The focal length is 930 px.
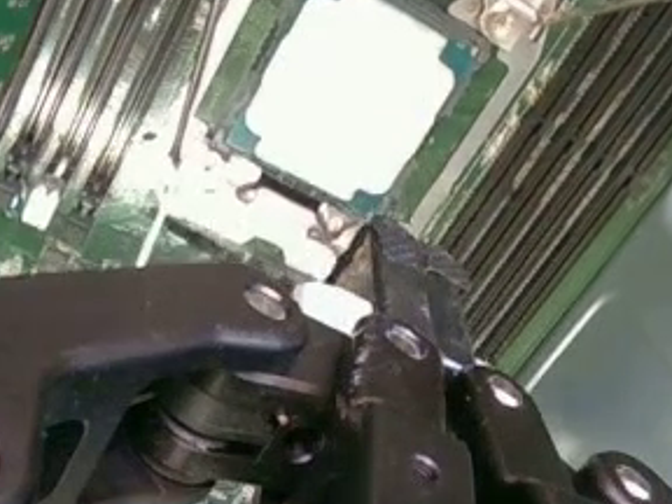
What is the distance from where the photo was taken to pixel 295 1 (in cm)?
23.0

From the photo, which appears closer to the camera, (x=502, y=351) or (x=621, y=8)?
(x=621, y=8)

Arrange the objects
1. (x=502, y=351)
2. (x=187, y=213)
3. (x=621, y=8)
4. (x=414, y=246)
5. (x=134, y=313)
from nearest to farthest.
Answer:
(x=134, y=313) → (x=414, y=246) → (x=621, y=8) → (x=187, y=213) → (x=502, y=351)

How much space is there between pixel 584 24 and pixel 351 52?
0.06 meters

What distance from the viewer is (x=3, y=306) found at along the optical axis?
0.09 metres

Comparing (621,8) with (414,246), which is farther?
(621,8)

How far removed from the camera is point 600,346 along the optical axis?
0.845ft

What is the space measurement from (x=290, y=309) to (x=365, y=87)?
133 mm

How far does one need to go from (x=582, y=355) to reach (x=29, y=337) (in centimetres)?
20.5

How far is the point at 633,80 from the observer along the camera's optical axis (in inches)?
9.71

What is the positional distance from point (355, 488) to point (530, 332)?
0.20 meters

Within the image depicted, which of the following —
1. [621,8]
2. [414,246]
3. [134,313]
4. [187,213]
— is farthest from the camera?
[187,213]

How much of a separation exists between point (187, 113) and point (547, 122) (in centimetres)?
9.5

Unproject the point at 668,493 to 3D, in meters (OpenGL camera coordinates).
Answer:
(0.043, -0.032, -0.119)

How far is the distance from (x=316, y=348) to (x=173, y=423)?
0.02 meters

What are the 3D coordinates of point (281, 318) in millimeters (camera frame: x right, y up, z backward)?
(-7, -8, -111)

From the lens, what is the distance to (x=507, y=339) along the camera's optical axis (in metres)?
0.28

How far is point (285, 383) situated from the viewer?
108mm

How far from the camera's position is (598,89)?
0.808ft

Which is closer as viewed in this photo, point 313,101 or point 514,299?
point 313,101

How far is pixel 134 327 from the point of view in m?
0.10

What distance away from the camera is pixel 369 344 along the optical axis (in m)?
0.12

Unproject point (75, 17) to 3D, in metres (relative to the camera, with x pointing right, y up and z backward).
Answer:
(-0.064, 0.057, -0.233)
